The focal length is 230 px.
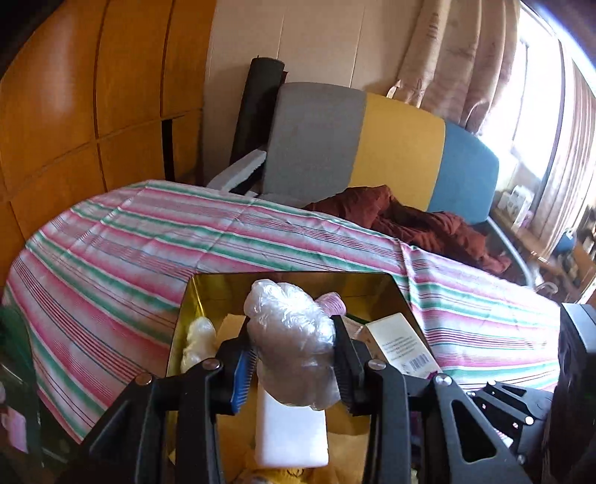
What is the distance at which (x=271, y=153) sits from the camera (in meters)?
0.928

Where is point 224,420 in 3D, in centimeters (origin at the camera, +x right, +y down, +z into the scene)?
(-7.1, 16.6, 18.6)

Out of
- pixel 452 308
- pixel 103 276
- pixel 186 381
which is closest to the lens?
pixel 186 381

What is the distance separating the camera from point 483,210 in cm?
82.1

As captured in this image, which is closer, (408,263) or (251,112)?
(408,263)

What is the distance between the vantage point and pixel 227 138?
117.8cm

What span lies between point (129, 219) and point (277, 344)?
510 millimetres

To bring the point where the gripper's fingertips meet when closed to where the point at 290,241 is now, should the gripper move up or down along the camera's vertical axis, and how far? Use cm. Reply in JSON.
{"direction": "up", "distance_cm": 6.9}

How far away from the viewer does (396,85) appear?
31.12 inches

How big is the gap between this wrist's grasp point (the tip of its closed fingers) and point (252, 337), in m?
0.038

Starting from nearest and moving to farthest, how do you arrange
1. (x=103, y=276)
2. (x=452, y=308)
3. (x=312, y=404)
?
(x=312, y=404) < (x=103, y=276) < (x=452, y=308)

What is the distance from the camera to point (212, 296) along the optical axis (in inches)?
11.56

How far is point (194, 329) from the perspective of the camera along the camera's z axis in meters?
0.222

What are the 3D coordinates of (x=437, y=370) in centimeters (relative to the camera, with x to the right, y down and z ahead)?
(14.2, 10.9, 17.3)

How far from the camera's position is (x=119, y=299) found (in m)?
0.271

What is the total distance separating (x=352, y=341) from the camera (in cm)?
9.4

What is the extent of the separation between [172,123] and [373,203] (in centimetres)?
97.7

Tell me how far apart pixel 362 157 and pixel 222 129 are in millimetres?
833

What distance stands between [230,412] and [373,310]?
0.293m

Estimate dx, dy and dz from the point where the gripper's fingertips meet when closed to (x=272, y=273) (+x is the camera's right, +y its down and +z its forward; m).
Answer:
(-0.025, -0.018, 0.159)

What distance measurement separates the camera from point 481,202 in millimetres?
807

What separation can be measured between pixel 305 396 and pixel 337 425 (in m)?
0.152

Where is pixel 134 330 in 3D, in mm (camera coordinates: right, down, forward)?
(-212, 94, 242)

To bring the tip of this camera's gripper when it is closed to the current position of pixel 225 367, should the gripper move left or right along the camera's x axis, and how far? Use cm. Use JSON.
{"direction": "left", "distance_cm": 2.5}

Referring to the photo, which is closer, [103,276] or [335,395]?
[335,395]

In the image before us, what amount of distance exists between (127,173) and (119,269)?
653 millimetres

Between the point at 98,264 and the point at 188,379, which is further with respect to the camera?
the point at 98,264
